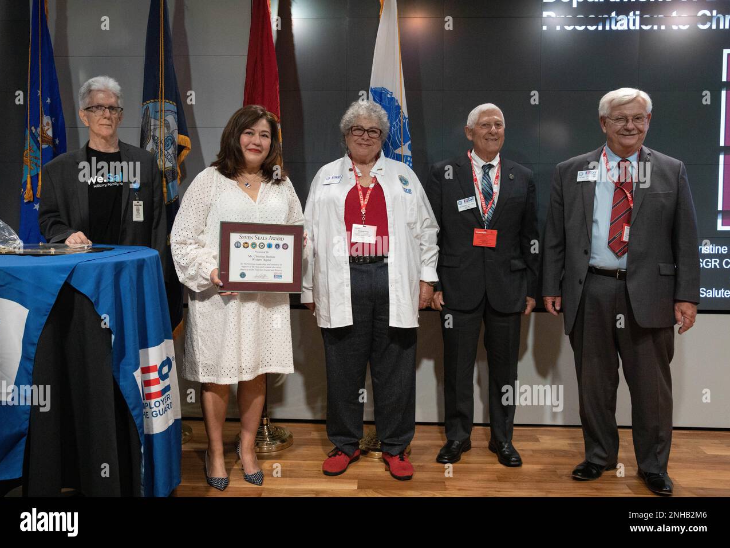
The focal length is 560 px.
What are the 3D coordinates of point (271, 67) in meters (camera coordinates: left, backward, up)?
(0.59, -3.52, 1.30)

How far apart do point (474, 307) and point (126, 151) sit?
2.09 m

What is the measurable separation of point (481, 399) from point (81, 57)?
3.61 m

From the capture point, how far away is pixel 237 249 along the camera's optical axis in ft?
8.24

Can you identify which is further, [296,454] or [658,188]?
[296,454]

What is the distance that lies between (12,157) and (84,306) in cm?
252

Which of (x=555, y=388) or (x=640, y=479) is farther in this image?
(x=555, y=388)

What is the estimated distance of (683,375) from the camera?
12.2 feet

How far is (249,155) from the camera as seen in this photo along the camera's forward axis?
8.90 ft

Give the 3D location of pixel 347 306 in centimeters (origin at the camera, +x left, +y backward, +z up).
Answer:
(9, -291, -17)

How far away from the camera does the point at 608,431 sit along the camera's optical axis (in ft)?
9.85

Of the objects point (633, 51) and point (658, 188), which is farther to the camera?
point (633, 51)

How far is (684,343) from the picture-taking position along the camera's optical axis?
12.1ft

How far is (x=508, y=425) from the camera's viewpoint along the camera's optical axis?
3205 mm

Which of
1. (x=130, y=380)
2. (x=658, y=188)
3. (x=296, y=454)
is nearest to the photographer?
(x=130, y=380)

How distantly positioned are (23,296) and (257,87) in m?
2.08

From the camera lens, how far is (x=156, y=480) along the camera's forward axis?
2.26 meters

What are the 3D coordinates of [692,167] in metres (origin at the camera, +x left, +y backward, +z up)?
(-2.14, -3.65, 0.70)

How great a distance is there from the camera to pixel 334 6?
12.2 feet

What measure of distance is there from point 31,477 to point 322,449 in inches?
67.8

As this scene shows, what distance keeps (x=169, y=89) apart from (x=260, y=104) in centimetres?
58

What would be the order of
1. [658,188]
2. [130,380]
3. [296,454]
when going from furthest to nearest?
[296,454], [658,188], [130,380]

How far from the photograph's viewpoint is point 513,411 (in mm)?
3197
